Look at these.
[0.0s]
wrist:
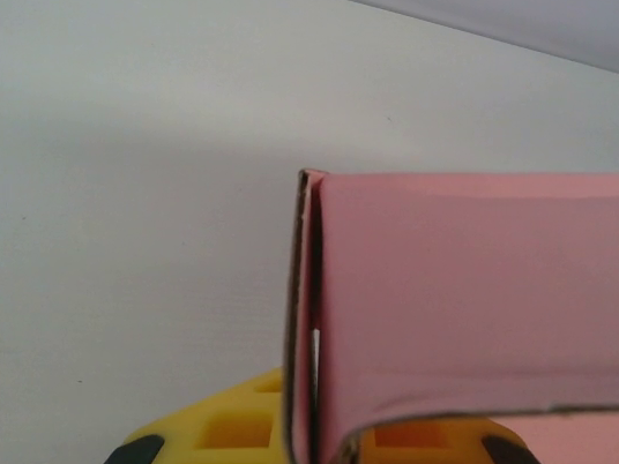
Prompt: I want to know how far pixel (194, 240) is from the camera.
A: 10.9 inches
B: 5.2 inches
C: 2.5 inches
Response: A

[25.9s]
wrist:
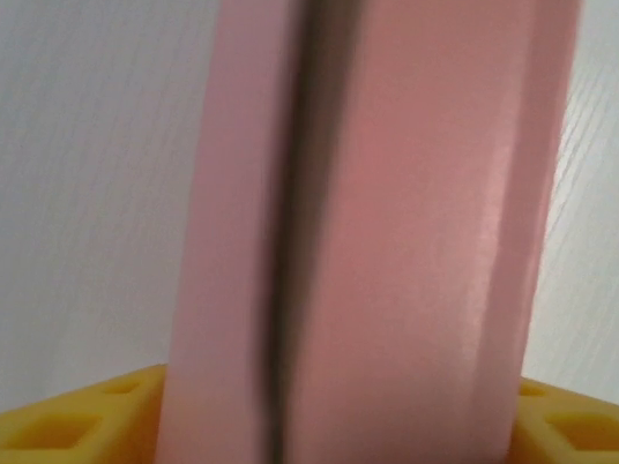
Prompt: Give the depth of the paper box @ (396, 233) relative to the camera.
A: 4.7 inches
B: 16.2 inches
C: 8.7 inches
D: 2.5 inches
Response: D

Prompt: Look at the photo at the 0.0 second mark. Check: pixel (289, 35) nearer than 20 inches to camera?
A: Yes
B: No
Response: A

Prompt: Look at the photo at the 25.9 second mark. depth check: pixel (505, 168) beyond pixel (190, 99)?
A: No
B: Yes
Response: A

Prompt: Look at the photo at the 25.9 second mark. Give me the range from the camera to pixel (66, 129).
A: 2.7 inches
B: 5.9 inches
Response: B

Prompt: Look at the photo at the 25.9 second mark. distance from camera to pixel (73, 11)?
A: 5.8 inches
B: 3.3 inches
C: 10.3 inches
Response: A

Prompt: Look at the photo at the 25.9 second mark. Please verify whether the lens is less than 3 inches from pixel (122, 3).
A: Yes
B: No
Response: B

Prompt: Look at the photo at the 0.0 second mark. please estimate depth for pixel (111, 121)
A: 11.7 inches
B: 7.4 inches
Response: A

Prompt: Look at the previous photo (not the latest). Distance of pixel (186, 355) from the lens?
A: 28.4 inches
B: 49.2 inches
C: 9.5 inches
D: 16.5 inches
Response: C

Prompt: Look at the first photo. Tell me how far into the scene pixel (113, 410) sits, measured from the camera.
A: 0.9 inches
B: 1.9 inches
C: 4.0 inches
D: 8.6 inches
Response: D

